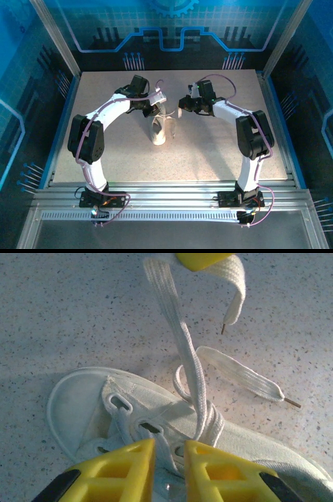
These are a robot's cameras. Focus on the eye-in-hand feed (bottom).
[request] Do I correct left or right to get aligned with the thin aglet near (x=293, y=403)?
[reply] Right.
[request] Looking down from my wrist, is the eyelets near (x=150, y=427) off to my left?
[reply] Yes.
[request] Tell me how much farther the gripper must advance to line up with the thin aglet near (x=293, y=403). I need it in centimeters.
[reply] About 10 centimeters.
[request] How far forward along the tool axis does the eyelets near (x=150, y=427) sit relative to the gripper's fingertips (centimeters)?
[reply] About 5 centimeters.
